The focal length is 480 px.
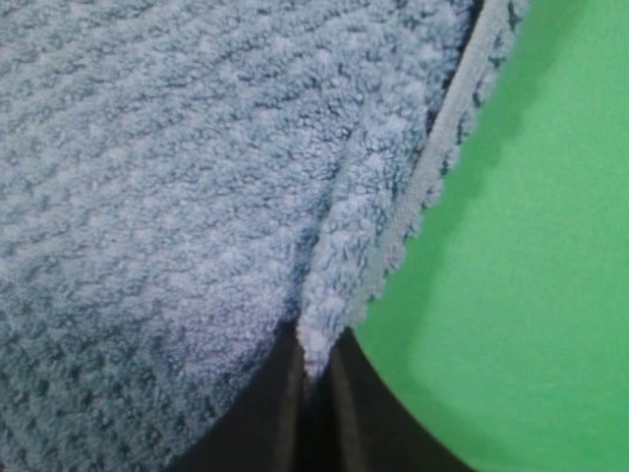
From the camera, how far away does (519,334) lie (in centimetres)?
12.4

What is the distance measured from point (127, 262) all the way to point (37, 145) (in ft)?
0.127

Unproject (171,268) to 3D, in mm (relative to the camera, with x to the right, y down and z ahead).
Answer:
(-37, 12, 125)

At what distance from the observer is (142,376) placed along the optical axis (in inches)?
4.89

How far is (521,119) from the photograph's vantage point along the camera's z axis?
0.400ft

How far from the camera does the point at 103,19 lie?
126mm

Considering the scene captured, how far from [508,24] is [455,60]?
0.014 meters

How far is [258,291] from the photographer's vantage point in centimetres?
12.2

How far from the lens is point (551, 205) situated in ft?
0.402

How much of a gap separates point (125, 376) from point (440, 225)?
8.9 cm

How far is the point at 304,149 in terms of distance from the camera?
123mm

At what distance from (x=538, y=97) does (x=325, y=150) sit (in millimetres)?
54

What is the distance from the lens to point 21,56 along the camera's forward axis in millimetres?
127

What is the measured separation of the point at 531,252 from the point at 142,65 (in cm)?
11.0

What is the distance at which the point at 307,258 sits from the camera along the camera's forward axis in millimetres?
121

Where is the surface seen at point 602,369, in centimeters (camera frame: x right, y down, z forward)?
(7.3, 3.7, 12.4)

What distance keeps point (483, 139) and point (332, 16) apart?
49 mm

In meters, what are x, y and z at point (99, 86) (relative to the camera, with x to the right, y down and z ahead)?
(-0.056, -0.036, 0.127)
